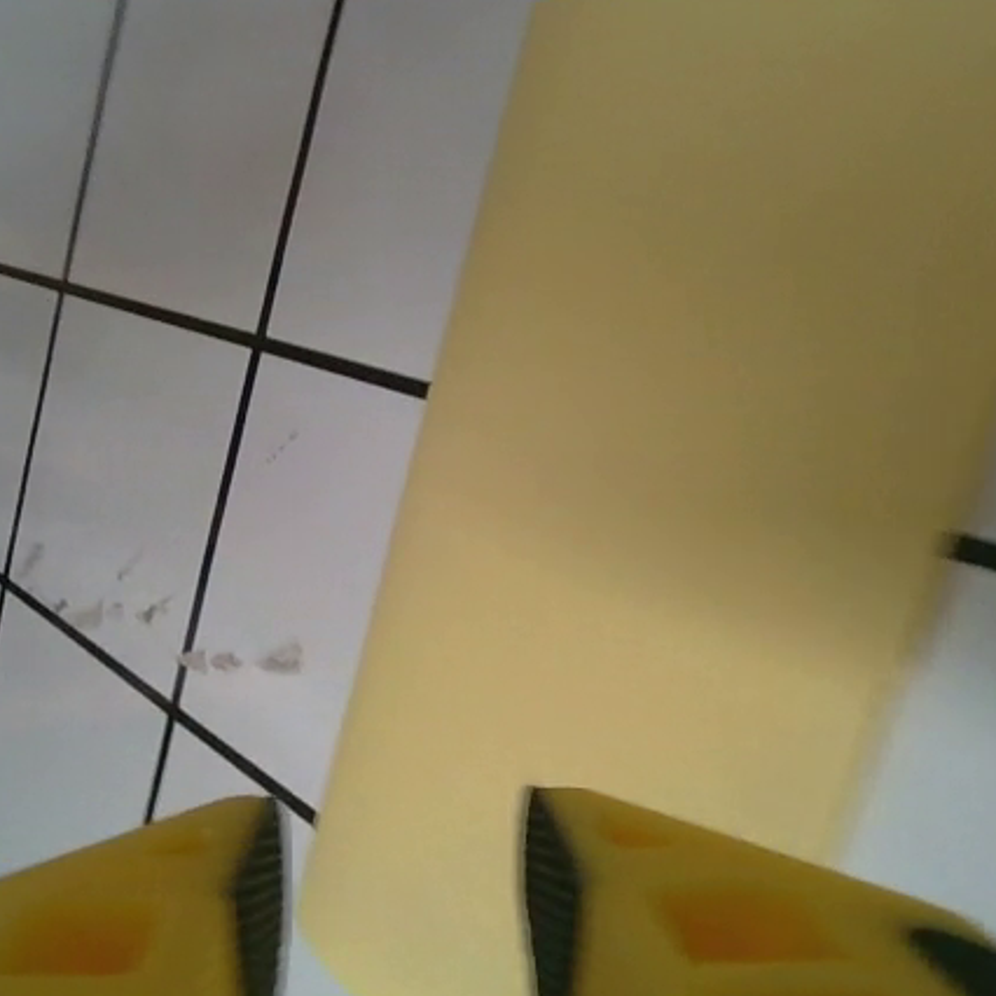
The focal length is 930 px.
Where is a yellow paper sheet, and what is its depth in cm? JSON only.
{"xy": [784, 183], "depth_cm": 14.9}
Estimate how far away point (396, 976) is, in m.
0.193
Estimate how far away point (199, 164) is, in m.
0.251
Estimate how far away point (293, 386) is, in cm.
22.3
